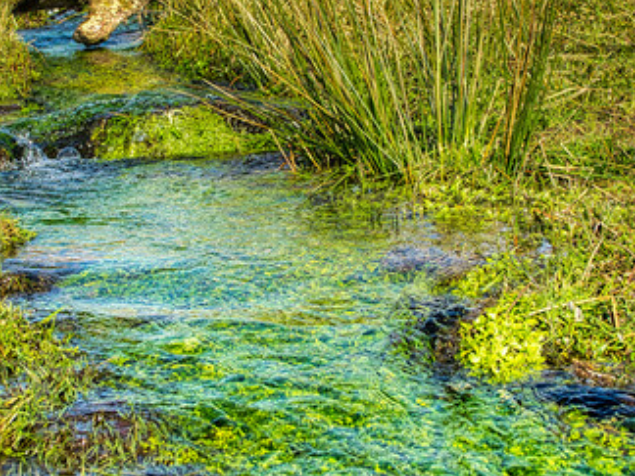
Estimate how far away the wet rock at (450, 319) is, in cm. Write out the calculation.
Endpoints: (417, 321), (480, 309)
Real span ≈ 25.4 cm
Span in the image = √((480 - 417)² + (321 - 309)²) = 64 px
Focal length ≈ 910 px
Distance from the camera = focal length · real span / span in the image = 910 · 25.4 / 64 = 361.2 cm
